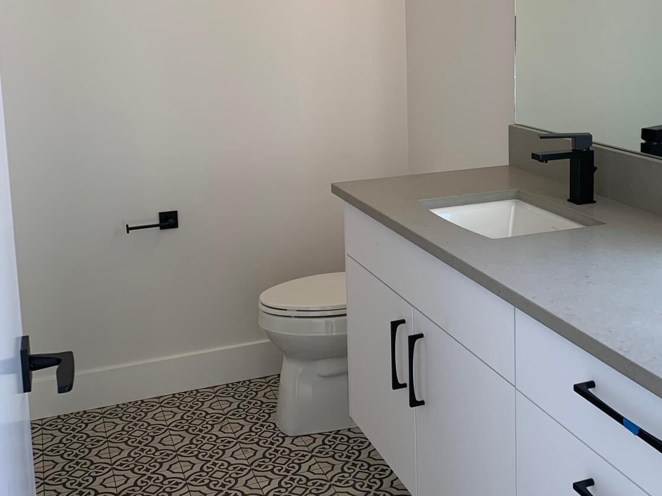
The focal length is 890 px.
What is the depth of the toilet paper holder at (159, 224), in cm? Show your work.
Edge pixels: (124, 227), (179, 219)
True size ≈ 19.9 cm
Size in the image = √((179 - 124)² + (227 - 219)²) = 56 px
Distance from the camera = focal length · true size / size in the image = 890 · 19.9 / 56 = 316.3 cm
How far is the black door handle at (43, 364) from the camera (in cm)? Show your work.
Edge pixels: (27, 335), (27, 393)
True size ≈ 8.5 cm
Size in the image = 393 - 335 = 58 px
Distance from the camera = focal length · true size / size in the image = 890 · 8.5 / 58 = 130.4 cm
